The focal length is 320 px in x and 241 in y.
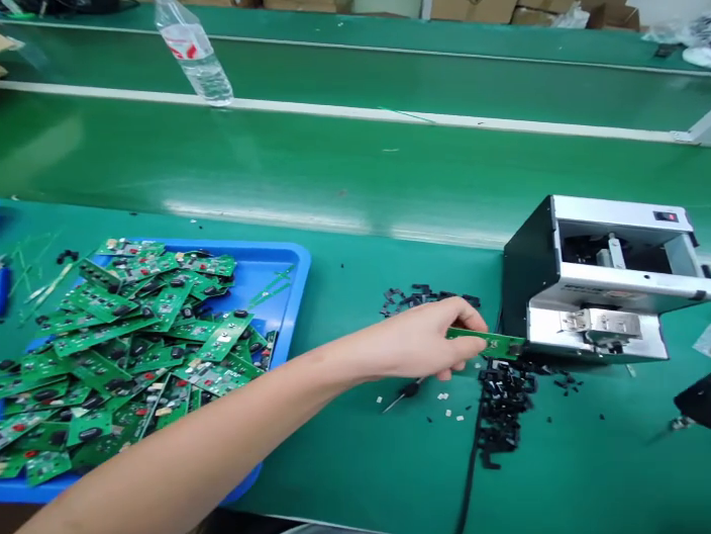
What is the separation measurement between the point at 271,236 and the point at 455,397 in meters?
0.360

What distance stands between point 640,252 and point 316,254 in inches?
14.86

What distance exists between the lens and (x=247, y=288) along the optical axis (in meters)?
0.424

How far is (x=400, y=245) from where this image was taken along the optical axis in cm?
44.5

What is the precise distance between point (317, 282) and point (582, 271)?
299 mm

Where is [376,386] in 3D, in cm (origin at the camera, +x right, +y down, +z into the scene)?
(2.3, 17.1, 34.2)

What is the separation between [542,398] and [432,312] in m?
0.212

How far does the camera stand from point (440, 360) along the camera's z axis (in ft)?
0.701

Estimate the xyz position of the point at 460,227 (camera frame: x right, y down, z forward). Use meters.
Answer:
(0.159, -0.080, 0.464)

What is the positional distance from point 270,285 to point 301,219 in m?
0.149

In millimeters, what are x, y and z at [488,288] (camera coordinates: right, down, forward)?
(173, 38, 397)

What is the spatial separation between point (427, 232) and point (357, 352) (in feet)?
1.000

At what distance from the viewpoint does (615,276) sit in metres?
0.240

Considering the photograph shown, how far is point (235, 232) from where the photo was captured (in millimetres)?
479

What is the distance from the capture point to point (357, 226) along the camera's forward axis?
18.72 inches

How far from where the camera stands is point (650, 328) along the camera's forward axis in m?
0.274

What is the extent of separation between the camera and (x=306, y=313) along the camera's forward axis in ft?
1.308

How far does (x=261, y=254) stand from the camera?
452mm
